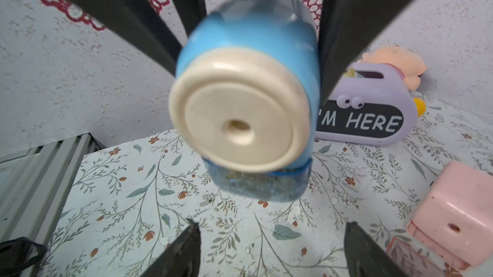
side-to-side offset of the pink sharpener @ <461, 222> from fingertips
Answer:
Looks like 0.156 m to the right.
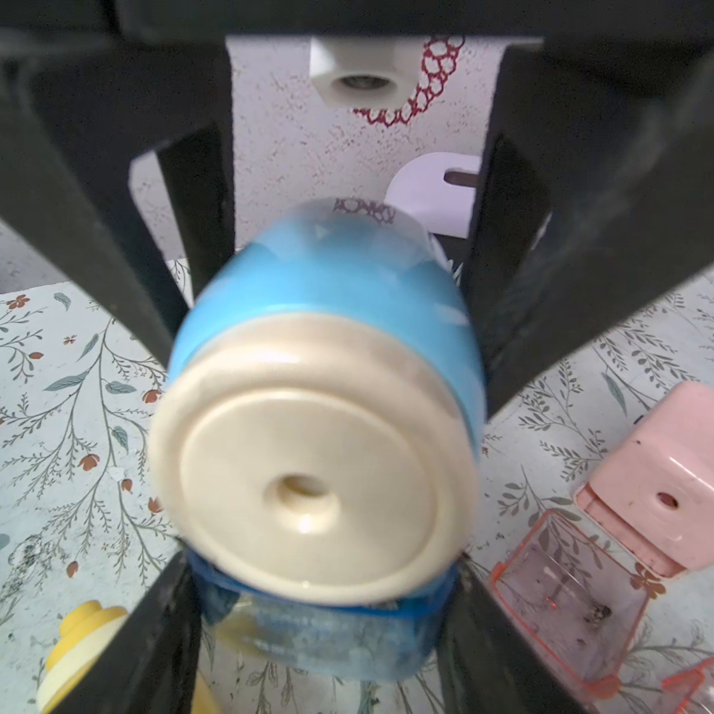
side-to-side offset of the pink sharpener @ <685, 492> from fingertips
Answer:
Looks like 0.161 m to the right.
